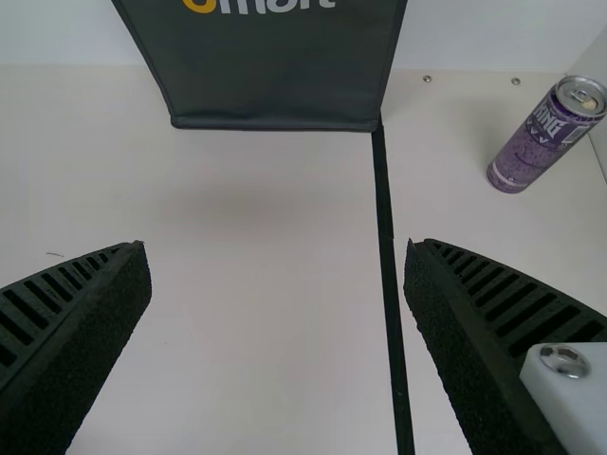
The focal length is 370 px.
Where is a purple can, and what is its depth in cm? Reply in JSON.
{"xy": [546, 137], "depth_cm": 39.6}
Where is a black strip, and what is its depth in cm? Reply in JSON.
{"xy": [387, 257], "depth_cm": 46.1}
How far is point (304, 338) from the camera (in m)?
0.419
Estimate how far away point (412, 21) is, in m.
0.525
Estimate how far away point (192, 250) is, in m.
0.462
